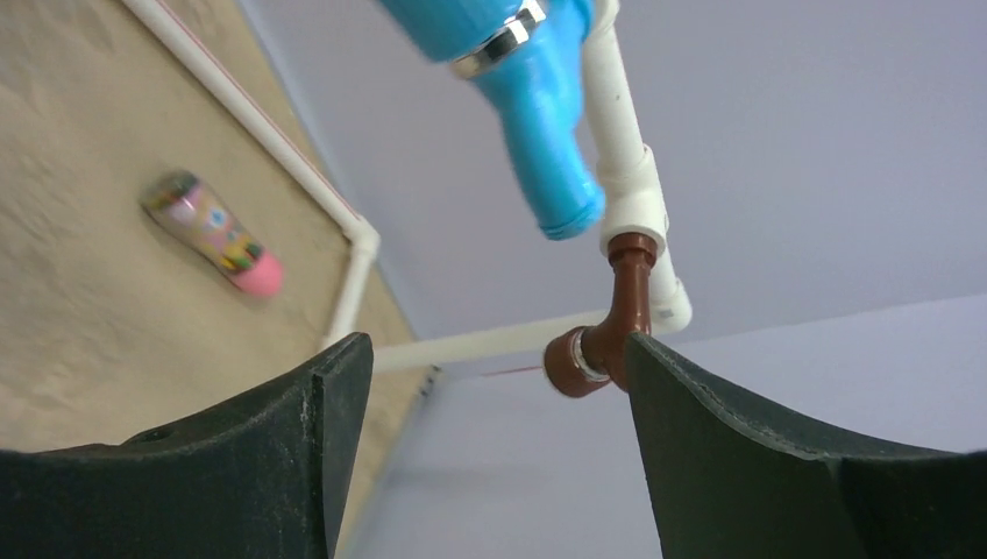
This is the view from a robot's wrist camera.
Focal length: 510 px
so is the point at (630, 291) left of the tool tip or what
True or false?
false

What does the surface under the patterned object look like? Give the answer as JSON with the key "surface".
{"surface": "a plain tan or light brown surface"}

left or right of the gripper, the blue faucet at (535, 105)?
right

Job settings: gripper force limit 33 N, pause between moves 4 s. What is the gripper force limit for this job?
The gripper force limit is 33 N.

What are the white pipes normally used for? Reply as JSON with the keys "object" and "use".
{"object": "white pipes", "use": "carrying water or other fluids in plumbing"}

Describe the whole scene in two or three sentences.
The camera looks past two dark gripper fingers at a frame of white pipes, with a bright blue fitting and a brown fitting attached to it. A colourful, patterned object with a pink end lies on a tan surface to the left. Plain pale grey surfaces fill the background on the right.

